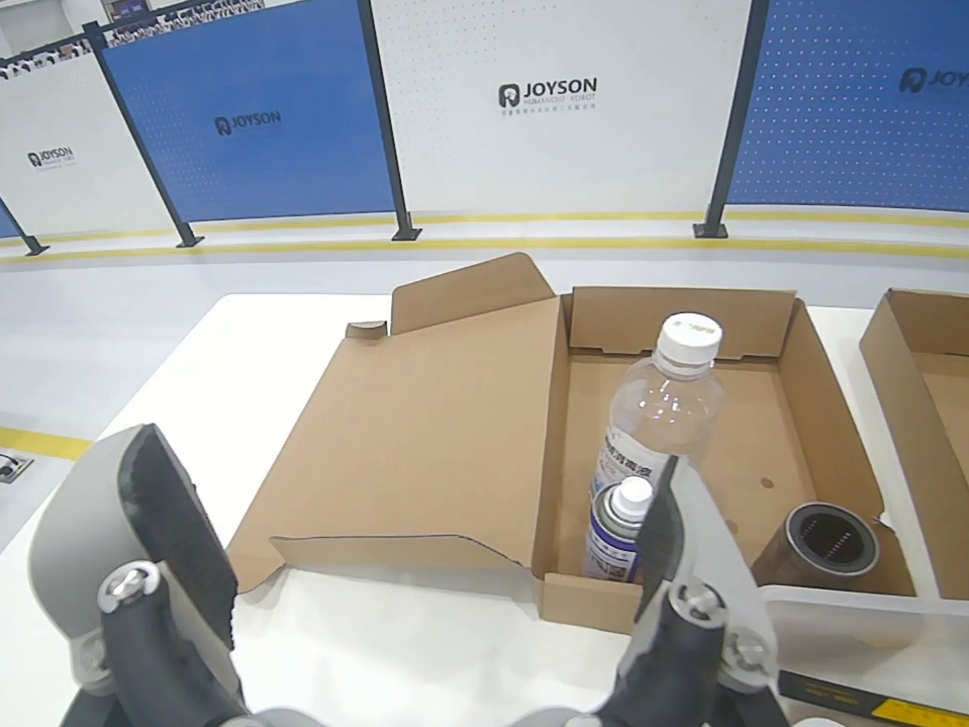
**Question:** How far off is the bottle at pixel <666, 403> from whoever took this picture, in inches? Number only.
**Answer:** 10.7

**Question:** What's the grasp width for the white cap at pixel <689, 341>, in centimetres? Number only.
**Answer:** 2.9

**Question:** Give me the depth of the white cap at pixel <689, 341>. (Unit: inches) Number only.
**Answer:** 9.8

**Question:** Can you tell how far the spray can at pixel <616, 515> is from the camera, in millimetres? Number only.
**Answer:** 280

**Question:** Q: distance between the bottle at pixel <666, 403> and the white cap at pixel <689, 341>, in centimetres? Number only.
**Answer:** 3.9

